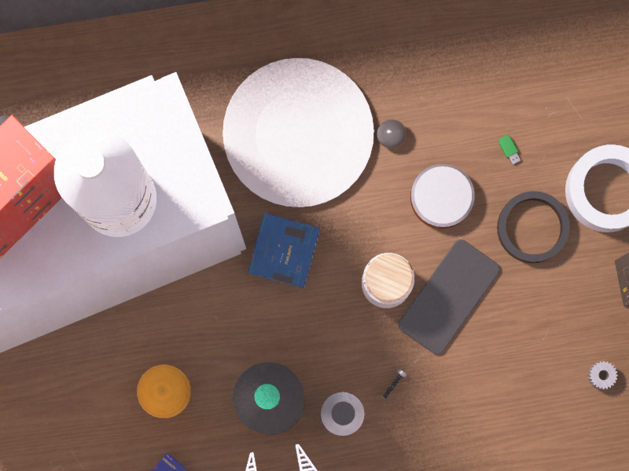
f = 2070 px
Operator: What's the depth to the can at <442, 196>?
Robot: Roughly 9.1 feet
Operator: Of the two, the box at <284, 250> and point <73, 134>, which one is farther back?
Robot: The box at <284, 250>
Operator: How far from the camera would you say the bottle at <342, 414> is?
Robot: Roughly 8.5 feet
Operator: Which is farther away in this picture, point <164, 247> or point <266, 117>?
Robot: Point <266, 117>
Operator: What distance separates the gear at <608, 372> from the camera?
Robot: Roughly 9.0 feet
